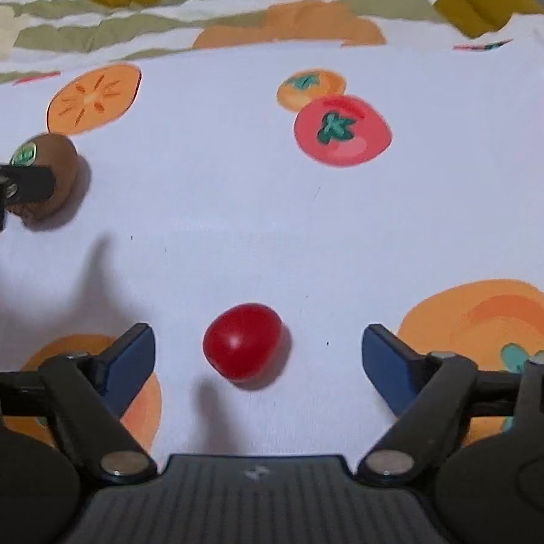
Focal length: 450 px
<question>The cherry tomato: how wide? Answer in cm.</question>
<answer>3.5</answer>
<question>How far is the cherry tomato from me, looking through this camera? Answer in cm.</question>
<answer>18.1</answer>
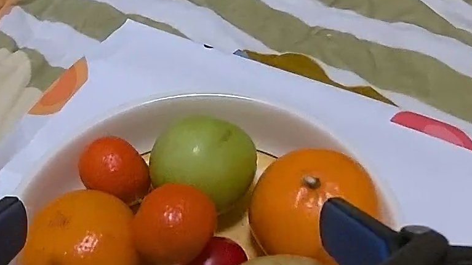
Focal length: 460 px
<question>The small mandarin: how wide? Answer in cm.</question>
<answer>3.2</answer>
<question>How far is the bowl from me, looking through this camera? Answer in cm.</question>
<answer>24.4</answer>
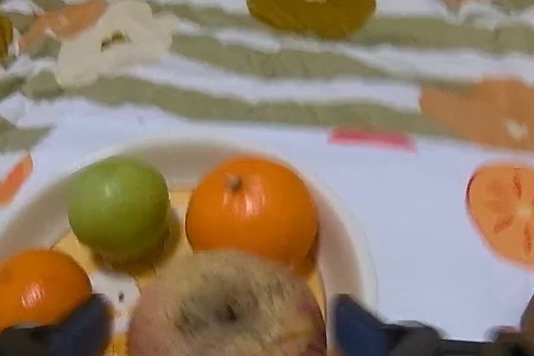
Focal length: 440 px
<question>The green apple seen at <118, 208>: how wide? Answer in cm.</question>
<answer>5.6</answer>
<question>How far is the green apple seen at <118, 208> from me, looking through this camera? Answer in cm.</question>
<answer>20.8</answer>
